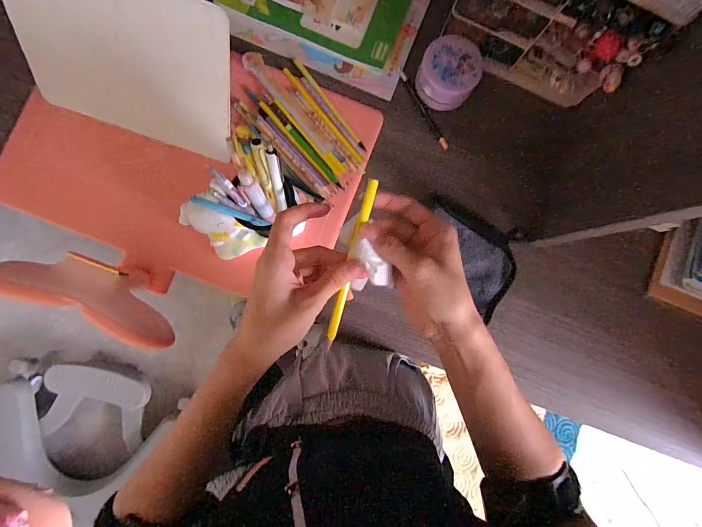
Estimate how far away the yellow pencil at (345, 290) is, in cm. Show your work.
Opposite edges: (374, 178), (328, 342)
Physical span parallel to the image plane ≈ 13.2 cm
Span in the image = sqrt((374 - 328)^2 + (342 - 178)^2) = 170 px
Focal length ≈ 360 px
Distance = focal length * physical span / span in the image = 360 * 13.2 / 170 = 28.0 cm
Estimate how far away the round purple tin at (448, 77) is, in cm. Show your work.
Opposite edges: (448, 34), (448, 111)
Physical span parallel to the image plane ≈ 11.0 cm
Span in the image = 111 - 34 = 77 px
Distance = focal length * physical span / span in the image = 360 * 11.0 / 77 = 51.4 cm
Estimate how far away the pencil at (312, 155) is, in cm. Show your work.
Opposite edges: (285, 123), (340, 188)
Physical span parallel to the image plane ≈ 12.2 cm
Span in the image = sqrt((340 - 285)^2 + (188 - 123)^2) = 85 px
Distance = focal length * physical span / span in the image = 360 * 12.2 / 85 = 51.7 cm
